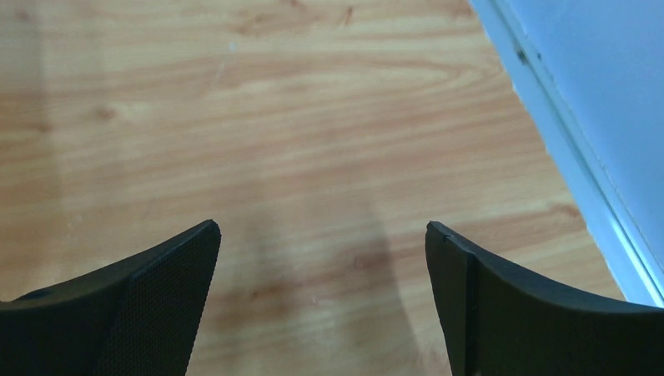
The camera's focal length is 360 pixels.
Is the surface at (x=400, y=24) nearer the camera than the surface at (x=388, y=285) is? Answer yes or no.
no
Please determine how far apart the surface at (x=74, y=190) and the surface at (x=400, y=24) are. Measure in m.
I get 0.230 metres.
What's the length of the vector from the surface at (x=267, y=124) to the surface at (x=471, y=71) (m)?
Somewhere around 0.151 metres.
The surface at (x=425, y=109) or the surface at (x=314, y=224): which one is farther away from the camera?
the surface at (x=425, y=109)
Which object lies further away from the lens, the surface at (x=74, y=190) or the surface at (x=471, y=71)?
The surface at (x=471, y=71), I'd say.
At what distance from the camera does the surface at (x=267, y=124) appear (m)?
Somewhere near 0.210 metres.
